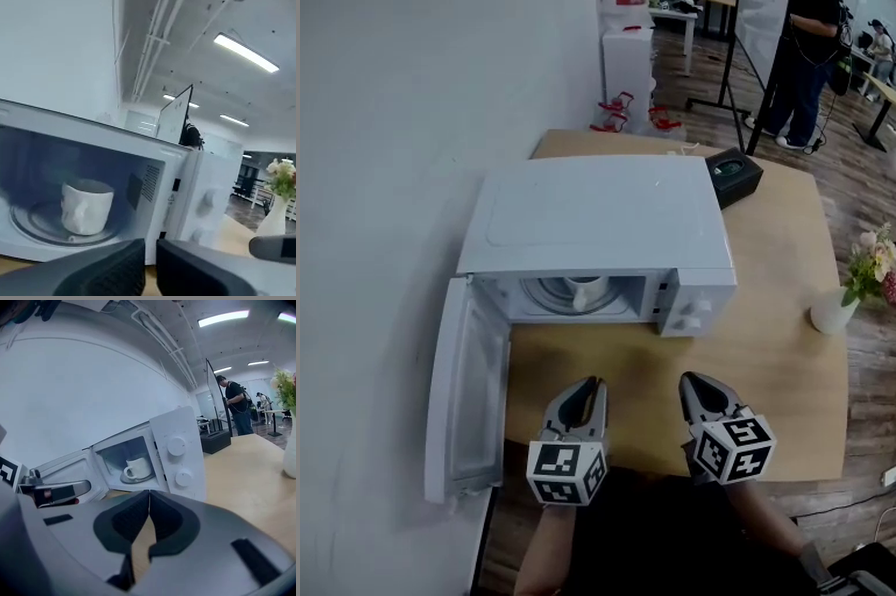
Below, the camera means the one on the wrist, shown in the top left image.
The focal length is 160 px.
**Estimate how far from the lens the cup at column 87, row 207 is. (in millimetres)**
Its depth is about 262 millimetres.

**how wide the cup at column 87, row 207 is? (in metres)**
0.090 metres

